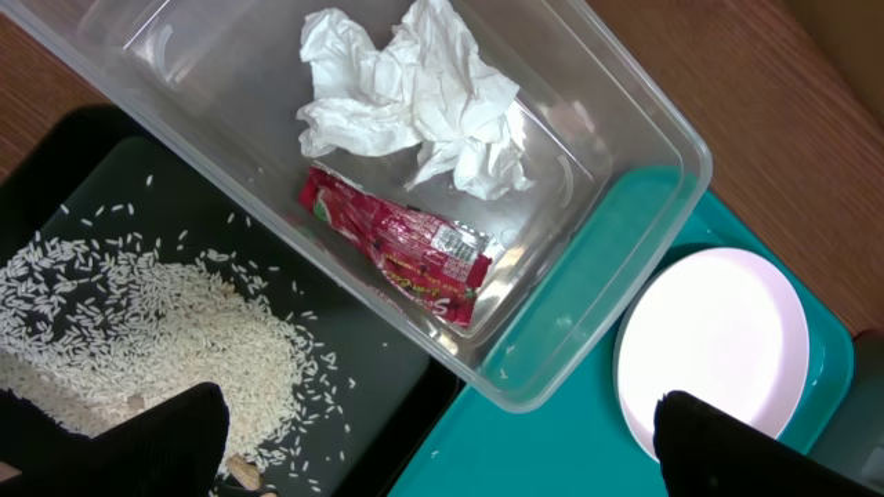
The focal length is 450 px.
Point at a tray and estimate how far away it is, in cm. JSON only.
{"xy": [560, 450], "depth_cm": 35.5}
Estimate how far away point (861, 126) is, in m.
0.412
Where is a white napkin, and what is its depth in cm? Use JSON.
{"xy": [409, 94], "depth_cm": 26.2}
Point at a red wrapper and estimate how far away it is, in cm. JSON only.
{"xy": [424, 253], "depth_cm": 30.5}
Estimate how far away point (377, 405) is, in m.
0.320
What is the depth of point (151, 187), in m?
0.278
